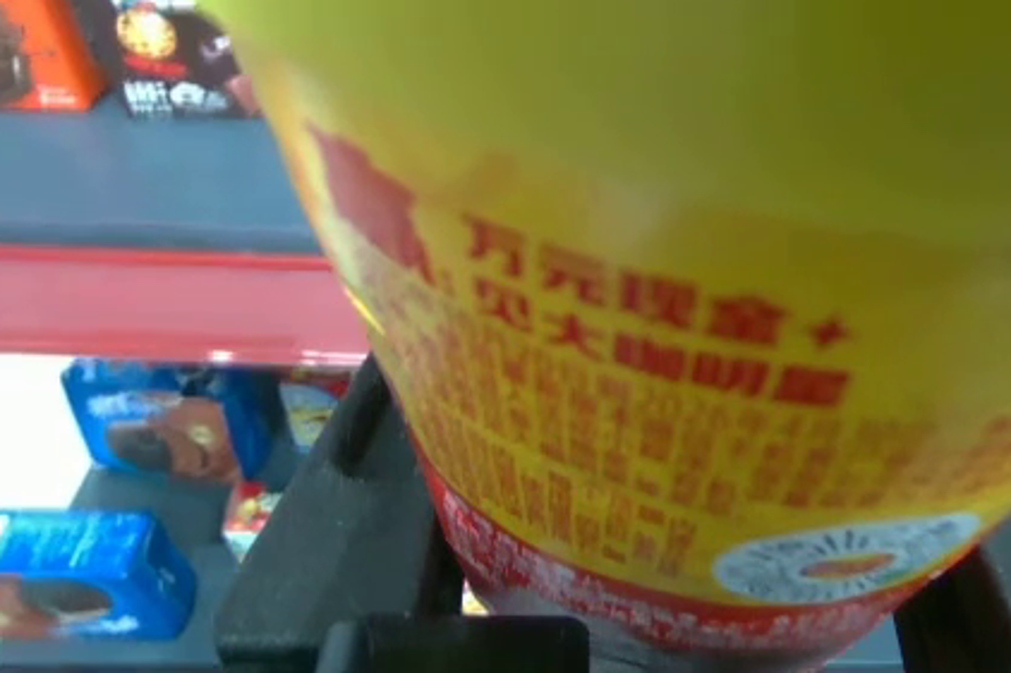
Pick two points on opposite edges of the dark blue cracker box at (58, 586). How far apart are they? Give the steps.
Physical span ≈ 8.8 cm
Edge pixels: (58, 511), (58, 635)
Apparent span = 635 - 511 = 124 px
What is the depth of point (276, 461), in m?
0.62
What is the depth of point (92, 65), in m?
0.31
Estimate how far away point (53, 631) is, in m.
0.55
